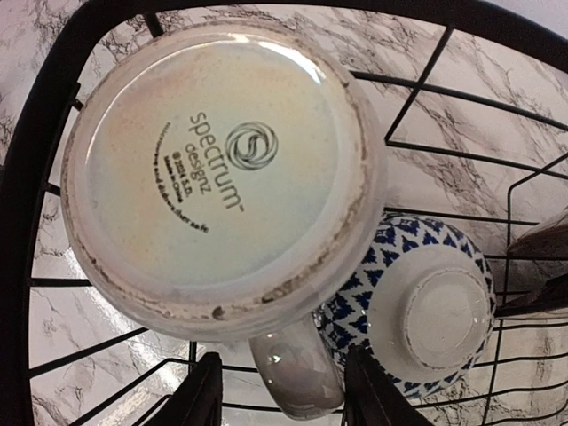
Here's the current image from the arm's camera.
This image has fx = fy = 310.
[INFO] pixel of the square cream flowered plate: Not found
